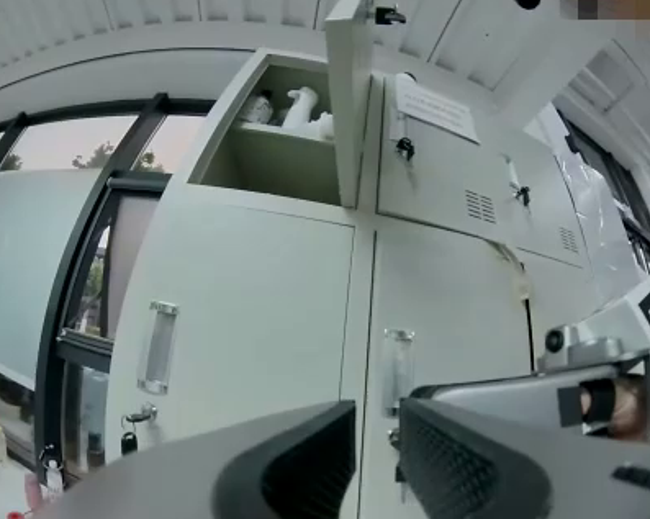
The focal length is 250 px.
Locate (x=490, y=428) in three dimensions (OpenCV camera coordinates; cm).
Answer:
(5.3, 5.6, 5.9)

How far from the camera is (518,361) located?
302 mm

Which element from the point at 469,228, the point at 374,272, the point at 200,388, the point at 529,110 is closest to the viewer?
the point at 200,388

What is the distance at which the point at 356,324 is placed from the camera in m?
0.307

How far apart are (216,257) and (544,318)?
0.549 m

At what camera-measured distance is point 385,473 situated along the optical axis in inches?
9.24

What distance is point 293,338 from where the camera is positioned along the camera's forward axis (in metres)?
0.295

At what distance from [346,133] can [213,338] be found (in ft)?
0.918

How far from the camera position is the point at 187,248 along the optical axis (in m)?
0.326

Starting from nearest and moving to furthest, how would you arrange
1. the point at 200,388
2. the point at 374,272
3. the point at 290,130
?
the point at 200,388 < the point at 374,272 < the point at 290,130

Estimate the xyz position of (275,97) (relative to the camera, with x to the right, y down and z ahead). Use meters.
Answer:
(-0.143, -0.432, 0.614)

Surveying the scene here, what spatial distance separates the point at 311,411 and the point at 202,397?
0.235 meters

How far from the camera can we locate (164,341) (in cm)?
27.7

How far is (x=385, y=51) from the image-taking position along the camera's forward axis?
128.0 centimetres

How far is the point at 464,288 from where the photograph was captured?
34.0 centimetres

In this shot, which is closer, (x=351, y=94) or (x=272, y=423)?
(x=272, y=423)

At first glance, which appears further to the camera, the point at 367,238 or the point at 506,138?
the point at 506,138

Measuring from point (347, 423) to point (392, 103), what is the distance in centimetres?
58.9

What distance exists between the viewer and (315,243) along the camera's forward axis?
346 mm

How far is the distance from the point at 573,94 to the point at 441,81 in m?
3.419

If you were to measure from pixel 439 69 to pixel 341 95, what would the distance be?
1.706 metres

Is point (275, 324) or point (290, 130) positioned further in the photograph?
point (290, 130)

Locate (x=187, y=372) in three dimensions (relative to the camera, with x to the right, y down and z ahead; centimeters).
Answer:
(-16.8, 12.9, 26.7)
